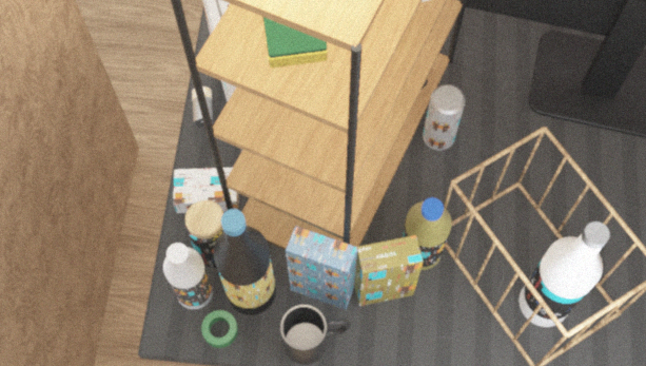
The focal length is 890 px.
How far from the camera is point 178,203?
1409mm

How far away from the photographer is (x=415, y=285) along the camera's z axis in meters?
1.340

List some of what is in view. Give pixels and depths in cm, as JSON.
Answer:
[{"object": "mug", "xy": [308, 332], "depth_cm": 136.1}, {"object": "can", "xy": [443, 117], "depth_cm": 138.0}, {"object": "box", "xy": [387, 270], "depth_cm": 124.5}]

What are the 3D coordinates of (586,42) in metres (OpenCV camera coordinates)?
(0.460, -0.245, 1.561)

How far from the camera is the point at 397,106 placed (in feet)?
4.348

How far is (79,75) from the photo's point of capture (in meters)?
1.925

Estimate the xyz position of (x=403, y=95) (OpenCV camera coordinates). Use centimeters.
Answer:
(12.0, -13.1, 133.3)

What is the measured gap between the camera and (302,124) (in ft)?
3.707

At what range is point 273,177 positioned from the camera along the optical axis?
1.279 m

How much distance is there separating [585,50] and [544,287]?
50.9 cm

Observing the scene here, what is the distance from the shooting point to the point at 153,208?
2.419 m

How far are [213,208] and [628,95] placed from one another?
0.736 meters

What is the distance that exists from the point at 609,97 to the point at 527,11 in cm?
23.3

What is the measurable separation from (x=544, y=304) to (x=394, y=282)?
226 mm

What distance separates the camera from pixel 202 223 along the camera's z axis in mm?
1287
